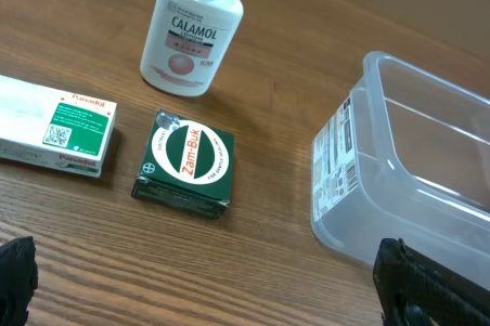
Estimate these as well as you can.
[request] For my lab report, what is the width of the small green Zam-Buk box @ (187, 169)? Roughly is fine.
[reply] 6 centimetres.
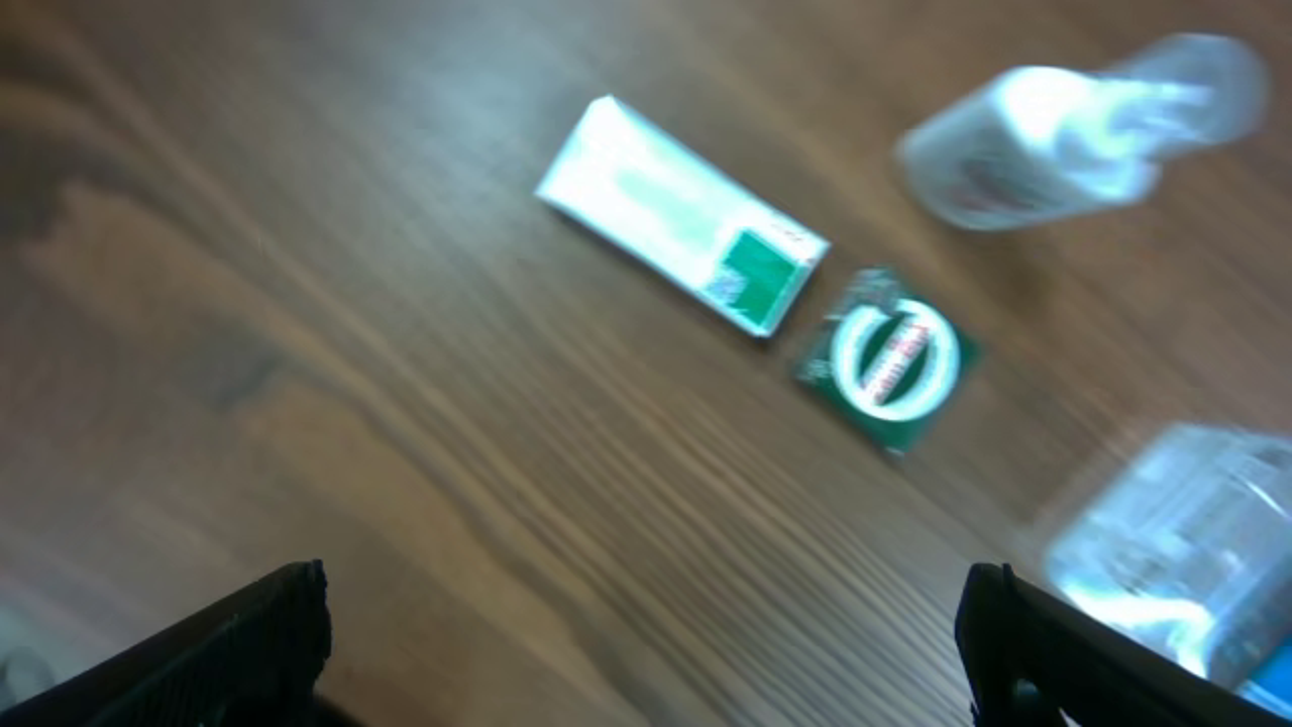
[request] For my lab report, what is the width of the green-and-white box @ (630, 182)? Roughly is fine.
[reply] 5 centimetres.
